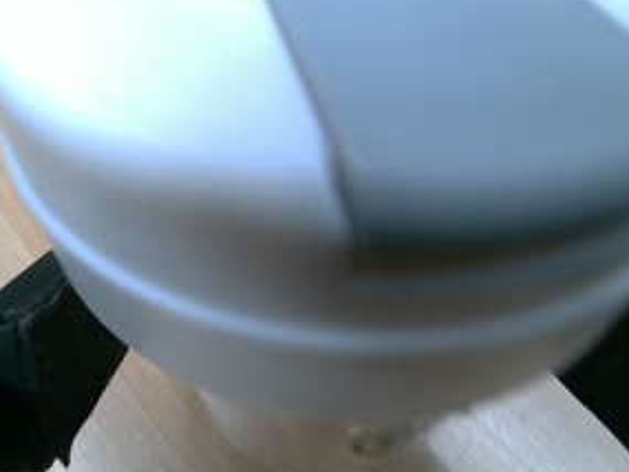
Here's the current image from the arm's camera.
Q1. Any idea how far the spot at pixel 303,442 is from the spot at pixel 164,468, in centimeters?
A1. 3.7 centimeters

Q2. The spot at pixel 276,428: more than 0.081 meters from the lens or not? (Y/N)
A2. Y

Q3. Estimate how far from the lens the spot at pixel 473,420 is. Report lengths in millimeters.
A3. 133 millimeters

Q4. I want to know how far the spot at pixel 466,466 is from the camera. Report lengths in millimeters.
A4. 126 millimeters

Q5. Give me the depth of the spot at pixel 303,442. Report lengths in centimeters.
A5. 12.7 centimeters

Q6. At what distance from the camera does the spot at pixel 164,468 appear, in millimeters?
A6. 122 millimeters

